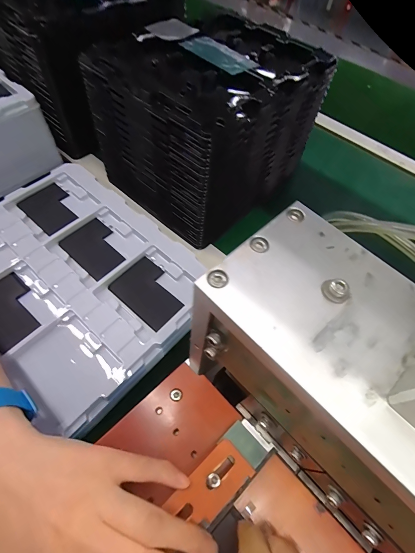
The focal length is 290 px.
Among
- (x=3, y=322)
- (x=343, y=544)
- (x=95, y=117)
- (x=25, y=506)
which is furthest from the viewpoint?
(x=95, y=117)

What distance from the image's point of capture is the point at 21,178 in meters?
0.46

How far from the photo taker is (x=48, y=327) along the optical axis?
331 mm

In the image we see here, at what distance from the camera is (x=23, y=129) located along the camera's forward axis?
449 mm

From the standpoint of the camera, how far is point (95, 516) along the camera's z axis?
163mm

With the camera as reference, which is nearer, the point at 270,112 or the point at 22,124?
the point at 270,112

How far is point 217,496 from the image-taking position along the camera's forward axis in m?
0.19

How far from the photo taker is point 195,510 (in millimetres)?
189

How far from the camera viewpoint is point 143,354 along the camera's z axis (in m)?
0.32

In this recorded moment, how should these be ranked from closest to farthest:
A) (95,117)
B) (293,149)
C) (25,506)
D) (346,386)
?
(346,386), (25,506), (95,117), (293,149)

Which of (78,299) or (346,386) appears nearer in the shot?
(346,386)

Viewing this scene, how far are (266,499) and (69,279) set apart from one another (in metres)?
0.30

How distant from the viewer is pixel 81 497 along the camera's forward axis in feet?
0.55

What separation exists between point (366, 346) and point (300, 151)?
46.7 cm

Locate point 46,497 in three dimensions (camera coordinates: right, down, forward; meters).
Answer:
(-0.093, 0.127, 0.168)

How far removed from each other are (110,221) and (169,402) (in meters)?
0.29

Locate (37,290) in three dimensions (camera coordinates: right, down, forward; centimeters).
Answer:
(-20.9, 1.8, 35.9)

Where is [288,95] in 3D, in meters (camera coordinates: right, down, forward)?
(0.100, -0.223, 0.360)

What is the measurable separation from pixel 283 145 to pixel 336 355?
40.3 cm

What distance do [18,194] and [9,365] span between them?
0.26 m

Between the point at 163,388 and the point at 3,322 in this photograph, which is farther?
the point at 3,322

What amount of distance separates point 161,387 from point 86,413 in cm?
10.9

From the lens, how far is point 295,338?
0.12 metres
